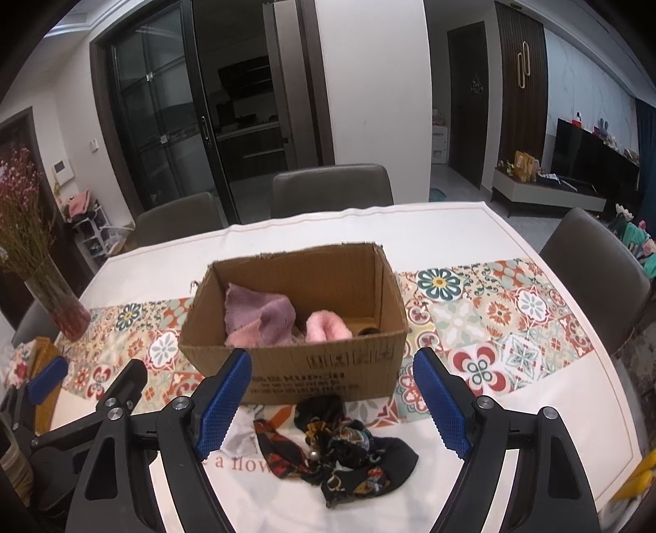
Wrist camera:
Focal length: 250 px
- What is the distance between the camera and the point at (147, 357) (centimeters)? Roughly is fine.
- roughly 40 cm
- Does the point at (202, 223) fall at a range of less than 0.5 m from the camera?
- no
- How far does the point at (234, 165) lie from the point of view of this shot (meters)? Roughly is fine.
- roughly 3.14 m
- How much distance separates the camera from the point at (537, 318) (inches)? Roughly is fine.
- roughly 14 in
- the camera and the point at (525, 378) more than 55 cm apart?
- no
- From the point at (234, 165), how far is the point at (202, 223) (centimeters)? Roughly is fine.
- roughly 296 cm
